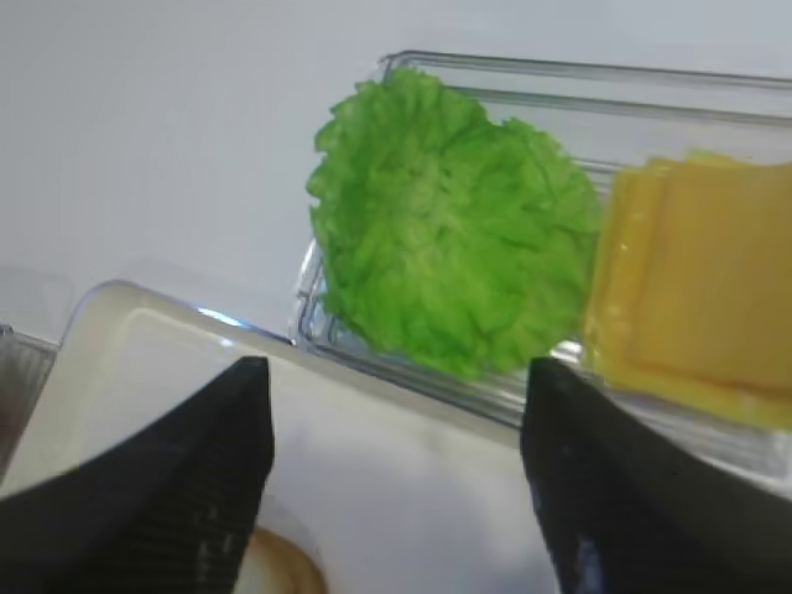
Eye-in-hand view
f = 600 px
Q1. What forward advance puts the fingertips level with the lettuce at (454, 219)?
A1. 14.9 cm

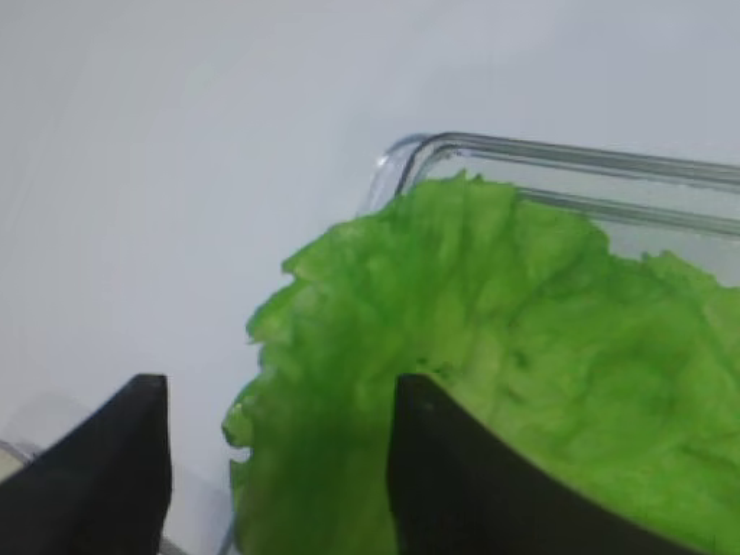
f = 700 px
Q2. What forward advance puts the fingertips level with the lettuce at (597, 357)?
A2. 3.3 cm

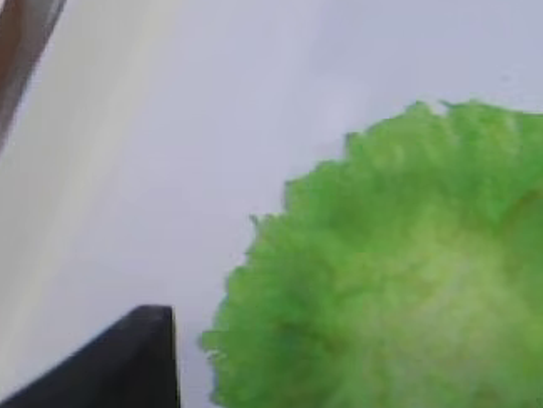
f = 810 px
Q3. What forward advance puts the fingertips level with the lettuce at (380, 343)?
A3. 4.8 cm

